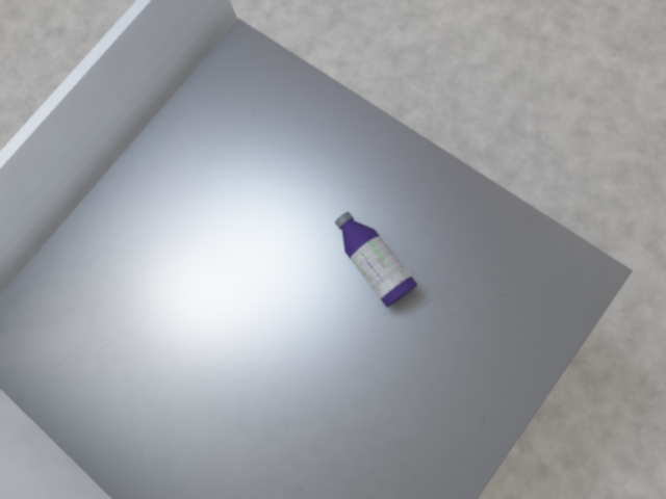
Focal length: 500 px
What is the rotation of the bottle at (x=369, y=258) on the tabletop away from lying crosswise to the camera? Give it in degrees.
54
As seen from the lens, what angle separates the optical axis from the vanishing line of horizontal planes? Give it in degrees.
76
